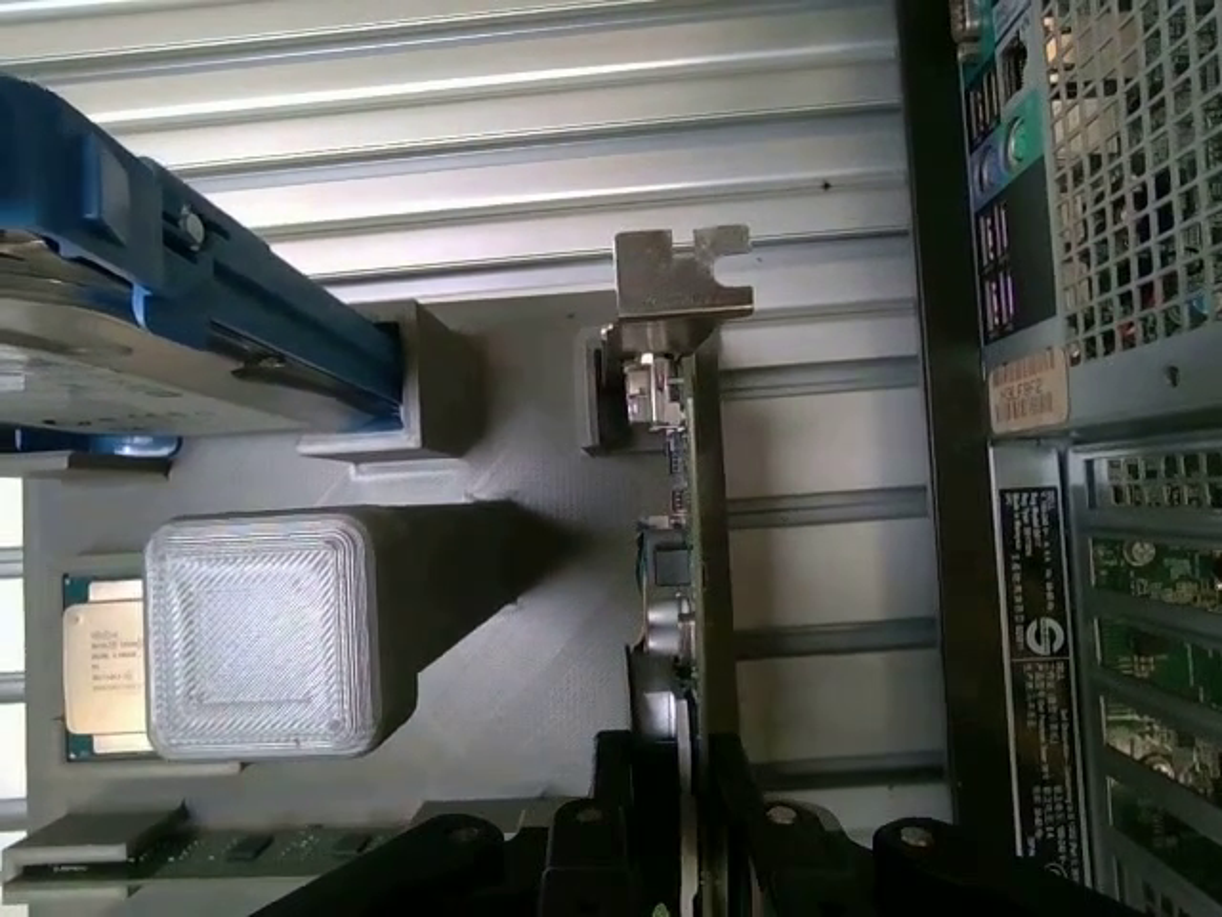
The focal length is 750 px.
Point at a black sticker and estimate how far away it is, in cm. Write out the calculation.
Position in the image: (1045, 765)
Edges: (1010, 688), (1071, 683)
Apparent size = sqrt((1071 - 1010)^2 + (688 - 683)^2) = 61 px
Physical size: about 1.5 cm
Depth = focal length * physical size / apparent size = 750 * 1.5 / 61 = 18.4 cm
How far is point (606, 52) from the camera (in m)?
0.237
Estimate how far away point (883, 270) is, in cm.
22.7
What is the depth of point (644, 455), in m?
0.225
